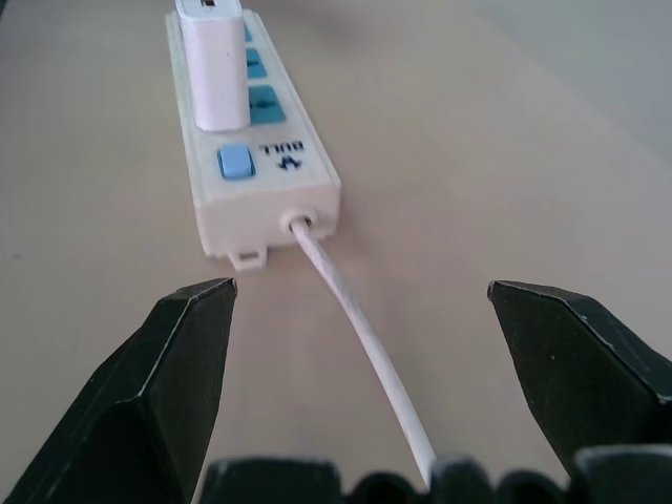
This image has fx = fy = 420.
Q: What's the distance to the white charger at [213, 66] from the camera position in centimetres? A rough figure will do. Don't use digits.
A: Sixteen centimetres
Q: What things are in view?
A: power strip, charger, white cord, black gripper
Q: Can you tell how far the surface at [274, 98] is from the camera in centimetres? A rough figure will do. Don't use digits.
A: Twenty centimetres
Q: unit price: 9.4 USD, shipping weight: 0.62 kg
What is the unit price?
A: 9.4 USD
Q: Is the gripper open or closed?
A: The gripper is open.
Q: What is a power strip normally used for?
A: powering several devices
